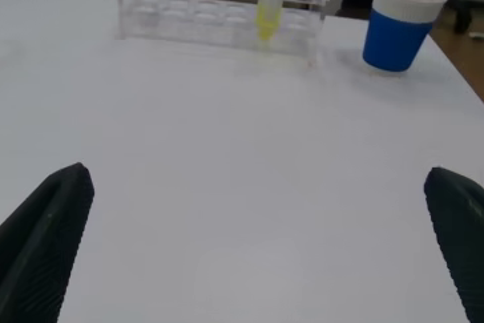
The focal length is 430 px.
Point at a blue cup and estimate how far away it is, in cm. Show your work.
Position in the image: (408, 3)
Opposite edges: (370, 20), (429, 31)
Size in the image = sqrt((429 - 370)^2 + (31 - 20)^2) = 60 px
Physical size: about 6.4 cm
Depth = focal length * physical size / size in the image = 430 * 6.4 / 60 = 45.9 cm
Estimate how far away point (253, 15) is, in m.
0.55
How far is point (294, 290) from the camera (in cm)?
27.5
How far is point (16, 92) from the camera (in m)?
0.41
